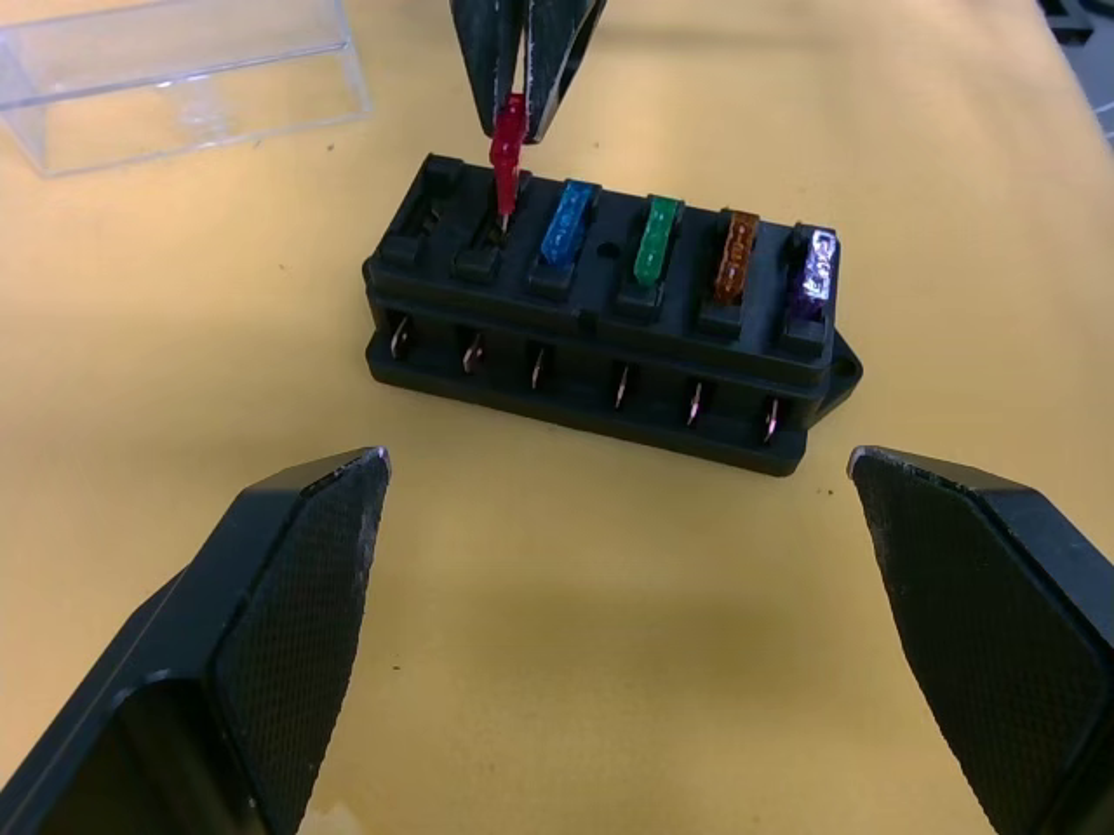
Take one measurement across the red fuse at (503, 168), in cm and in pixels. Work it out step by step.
Physical size: about 2.5 cm
Edges: (498, 216), (513, 93)
Size in pixels = sqrt((513 - 498)^2 + (216 - 93)^2) = 124 px
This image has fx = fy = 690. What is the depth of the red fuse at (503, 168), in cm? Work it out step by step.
Depth = focal length * physical size / size in pixels = 690 * 2.5 / 124 = 13.9 cm
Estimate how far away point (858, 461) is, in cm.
10.0
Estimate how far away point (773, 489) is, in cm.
14.7
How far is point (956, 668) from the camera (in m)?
0.075
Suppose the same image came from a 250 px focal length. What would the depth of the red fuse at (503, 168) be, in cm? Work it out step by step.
Depth = focal length * physical size / size in pixels = 250 * 2.5 / 124 = 5.0 cm
